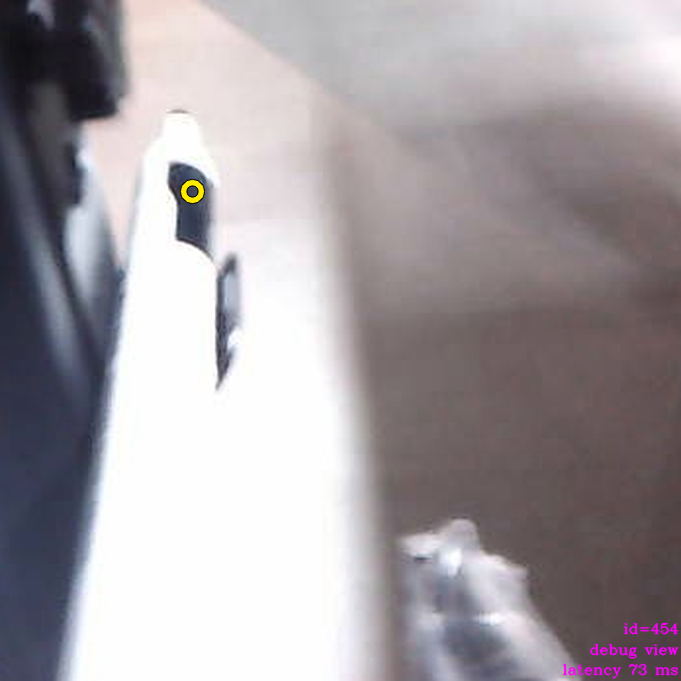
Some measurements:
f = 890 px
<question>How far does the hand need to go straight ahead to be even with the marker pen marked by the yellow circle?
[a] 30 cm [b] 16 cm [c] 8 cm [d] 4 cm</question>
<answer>c</answer>
